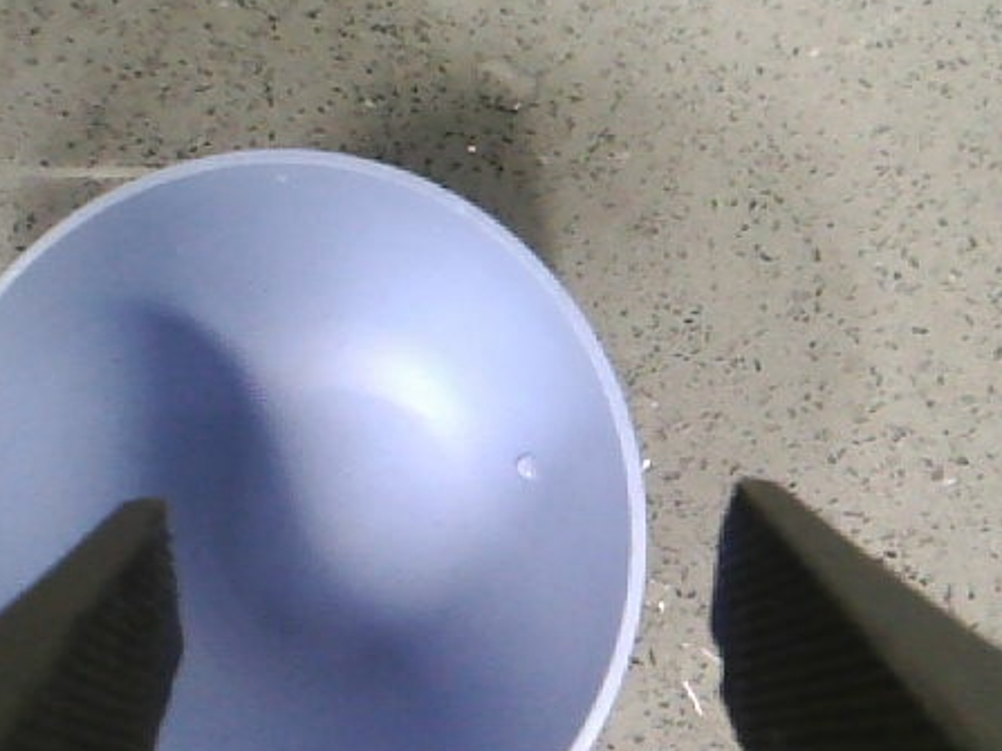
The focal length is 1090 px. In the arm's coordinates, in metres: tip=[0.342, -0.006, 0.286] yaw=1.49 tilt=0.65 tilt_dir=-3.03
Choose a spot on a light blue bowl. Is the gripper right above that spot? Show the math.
Light blue bowl: pixel (299, 346)
Spot straight below the gripper: (541, 577)
Gap right in the picture ≈ -0.061 m
Gap up in the picture ≈ 0.058 m
Picture right, in the arm's axes = (cos(yaw), sin(yaw)) = (cos(1.49), sin(1.49)) = (0.081, 0.997)
Picture up, in the arm's axes = (-sin(yaw), cos(yaw)) = (-0.997, 0.081)
Move = gap right × picture right + gap up × picture up = -0.061 × (0.081, 0.997) + 0.058 × (-0.997, 0.081) = (-0.063, -0.056) m
Goal = tip + move = (0.342, -0.006) + (-0.063, -0.056) = (0.279, -0.062) m
Distance to move = √((-0.063)² + (-0.056)²) = 0.084 m
Lined up (within 0.02 m)? 0.084 ≥ 0.02, so no
